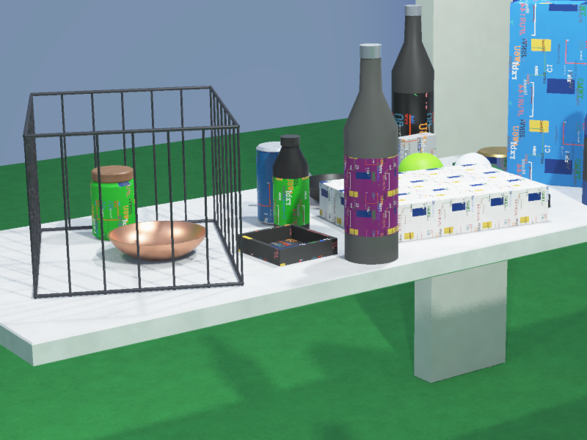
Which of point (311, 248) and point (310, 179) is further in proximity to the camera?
point (310, 179)

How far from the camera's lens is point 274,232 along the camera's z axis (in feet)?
6.65

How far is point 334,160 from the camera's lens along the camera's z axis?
257.31 inches

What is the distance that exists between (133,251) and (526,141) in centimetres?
79.5

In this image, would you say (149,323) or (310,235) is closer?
(149,323)

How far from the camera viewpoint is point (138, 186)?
6.05 meters

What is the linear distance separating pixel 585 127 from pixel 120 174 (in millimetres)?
749

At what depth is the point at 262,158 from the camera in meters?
2.12

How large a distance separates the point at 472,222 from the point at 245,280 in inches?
16.16

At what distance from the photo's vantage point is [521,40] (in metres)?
2.34

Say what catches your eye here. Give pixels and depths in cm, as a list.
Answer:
- bottle (413,80): 242.7 cm

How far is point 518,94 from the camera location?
2.36 meters

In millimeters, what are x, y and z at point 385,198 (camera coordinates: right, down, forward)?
(127, -30, 1895)

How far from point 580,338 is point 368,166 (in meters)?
2.26

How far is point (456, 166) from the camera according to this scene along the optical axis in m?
2.27

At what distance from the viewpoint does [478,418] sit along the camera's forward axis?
3.41 meters

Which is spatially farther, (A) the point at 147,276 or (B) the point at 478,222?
(B) the point at 478,222

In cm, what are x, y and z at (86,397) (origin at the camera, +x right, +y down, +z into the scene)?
(-53.8, 46.4, 358.9)
